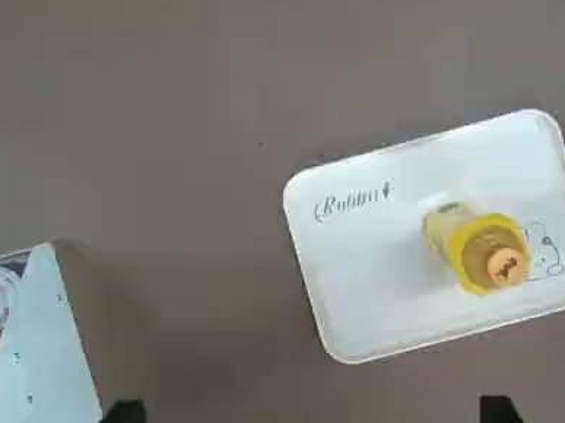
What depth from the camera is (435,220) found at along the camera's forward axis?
54.8cm

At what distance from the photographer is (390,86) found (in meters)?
0.597

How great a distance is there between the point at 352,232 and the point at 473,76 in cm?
21.3

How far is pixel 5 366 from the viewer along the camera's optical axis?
1.802ft

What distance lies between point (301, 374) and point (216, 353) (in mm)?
98

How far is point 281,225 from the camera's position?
0.628 meters

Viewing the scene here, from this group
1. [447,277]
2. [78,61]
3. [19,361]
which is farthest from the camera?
[78,61]

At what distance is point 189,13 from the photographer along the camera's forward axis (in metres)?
0.624

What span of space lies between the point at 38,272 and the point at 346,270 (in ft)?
1.076

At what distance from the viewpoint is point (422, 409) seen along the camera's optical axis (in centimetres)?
62.1

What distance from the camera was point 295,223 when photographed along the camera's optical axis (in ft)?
2.045

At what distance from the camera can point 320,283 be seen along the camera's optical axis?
24.61 inches

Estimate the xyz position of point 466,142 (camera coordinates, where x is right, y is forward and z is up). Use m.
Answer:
(0.197, 0.588, 0.075)

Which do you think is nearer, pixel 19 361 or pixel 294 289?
pixel 19 361

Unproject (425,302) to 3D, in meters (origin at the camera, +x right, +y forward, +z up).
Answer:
(0.158, 0.610, -0.100)

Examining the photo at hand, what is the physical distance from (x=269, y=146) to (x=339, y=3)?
171 mm

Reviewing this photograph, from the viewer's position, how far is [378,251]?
0.613 m

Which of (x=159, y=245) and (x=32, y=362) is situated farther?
(x=159, y=245)

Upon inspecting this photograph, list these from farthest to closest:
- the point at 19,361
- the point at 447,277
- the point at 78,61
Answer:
1. the point at 78,61
2. the point at 447,277
3. the point at 19,361

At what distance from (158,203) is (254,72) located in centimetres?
18.0

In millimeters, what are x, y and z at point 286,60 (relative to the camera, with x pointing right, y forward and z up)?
(6, 612, 163)

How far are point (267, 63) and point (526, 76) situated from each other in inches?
10.93

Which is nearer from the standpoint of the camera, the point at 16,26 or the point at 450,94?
the point at 450,94
